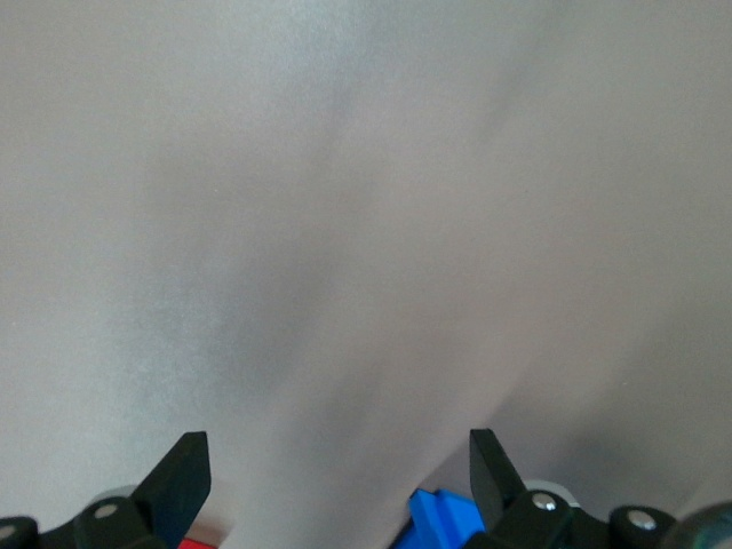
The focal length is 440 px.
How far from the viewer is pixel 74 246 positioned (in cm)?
26.6

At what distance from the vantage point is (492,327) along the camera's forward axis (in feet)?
1.11

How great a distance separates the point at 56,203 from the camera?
25.6 centimetres

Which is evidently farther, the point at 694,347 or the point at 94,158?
the point at 694,347

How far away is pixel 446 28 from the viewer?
262mm

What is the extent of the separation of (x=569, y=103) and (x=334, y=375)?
0.25 m

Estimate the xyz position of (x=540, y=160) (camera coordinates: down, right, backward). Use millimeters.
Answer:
(-79, 117, -300)

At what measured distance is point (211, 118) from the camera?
0.26 m

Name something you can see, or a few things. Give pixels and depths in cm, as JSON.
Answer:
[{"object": "open blue plastic bin", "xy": [440, 516], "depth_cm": 35.7}]

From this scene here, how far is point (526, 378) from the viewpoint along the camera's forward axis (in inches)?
14.20

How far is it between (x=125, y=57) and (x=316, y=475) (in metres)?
0.32

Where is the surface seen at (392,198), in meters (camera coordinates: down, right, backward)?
(-0.051, 0.016, -0.291)

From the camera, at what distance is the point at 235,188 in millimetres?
271

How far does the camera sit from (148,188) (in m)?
0.26

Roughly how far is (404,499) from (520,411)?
0.415 feet

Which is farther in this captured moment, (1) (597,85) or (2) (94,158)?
(1) (597,85)

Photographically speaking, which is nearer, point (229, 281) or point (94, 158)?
point (94, 158)

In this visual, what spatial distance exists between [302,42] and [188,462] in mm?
224
